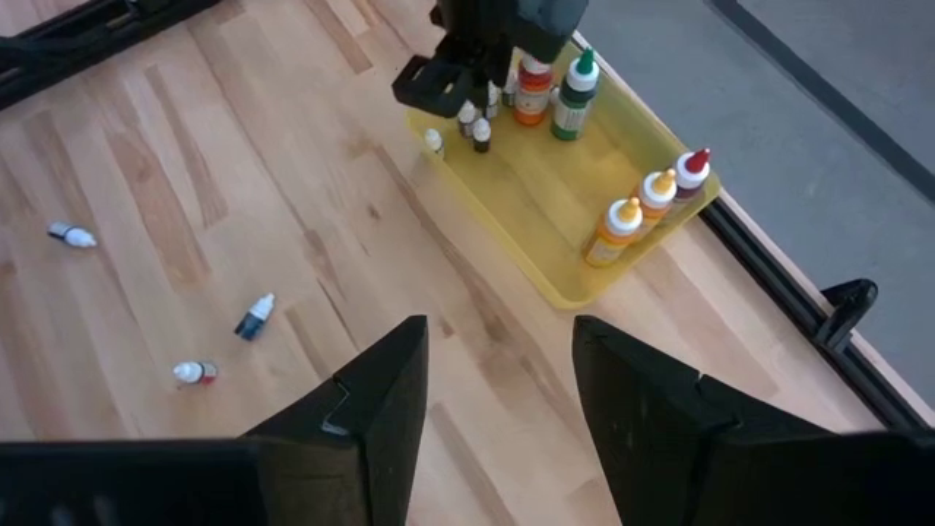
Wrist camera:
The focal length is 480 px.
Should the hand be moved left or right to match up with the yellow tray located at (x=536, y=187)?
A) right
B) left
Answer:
A)
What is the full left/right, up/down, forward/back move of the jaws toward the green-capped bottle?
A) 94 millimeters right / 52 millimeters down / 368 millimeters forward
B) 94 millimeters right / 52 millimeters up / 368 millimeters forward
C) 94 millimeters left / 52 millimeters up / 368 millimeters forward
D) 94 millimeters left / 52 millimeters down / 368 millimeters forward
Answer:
B)
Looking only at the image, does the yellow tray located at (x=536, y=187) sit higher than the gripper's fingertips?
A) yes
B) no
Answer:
A)
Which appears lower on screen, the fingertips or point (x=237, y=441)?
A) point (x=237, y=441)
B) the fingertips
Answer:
A)
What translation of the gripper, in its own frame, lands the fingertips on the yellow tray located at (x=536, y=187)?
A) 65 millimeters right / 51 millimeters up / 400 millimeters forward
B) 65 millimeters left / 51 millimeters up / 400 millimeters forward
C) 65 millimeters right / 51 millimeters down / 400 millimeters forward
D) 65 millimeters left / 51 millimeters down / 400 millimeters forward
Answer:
C)
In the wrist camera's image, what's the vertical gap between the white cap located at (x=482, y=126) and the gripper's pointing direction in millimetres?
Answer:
12 millimeters up
